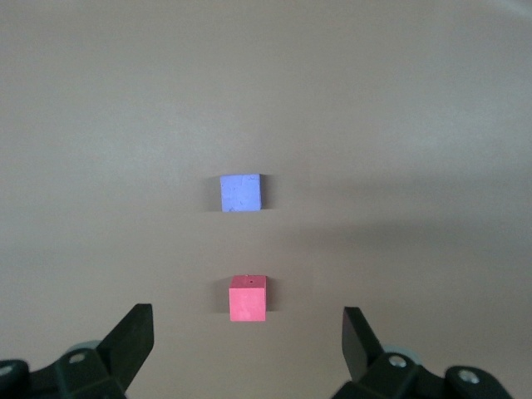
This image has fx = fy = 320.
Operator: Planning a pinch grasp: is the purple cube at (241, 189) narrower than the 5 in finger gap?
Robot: yep
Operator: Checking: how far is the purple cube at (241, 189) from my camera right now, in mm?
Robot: approx. 511 mm
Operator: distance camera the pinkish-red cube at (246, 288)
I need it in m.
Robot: approx. 0.536 m
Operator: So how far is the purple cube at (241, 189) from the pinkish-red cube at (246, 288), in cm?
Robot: approx. 16.7 cm
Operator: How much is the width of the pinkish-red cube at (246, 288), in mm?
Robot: approx. 60 mm
